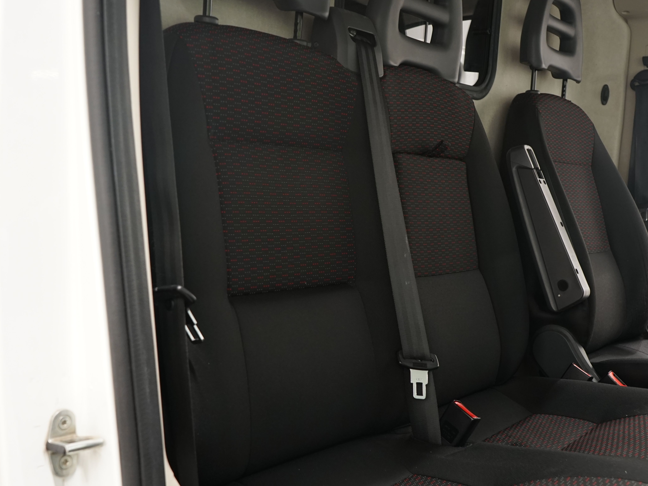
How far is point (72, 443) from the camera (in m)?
0.800
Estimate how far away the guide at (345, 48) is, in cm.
131.0
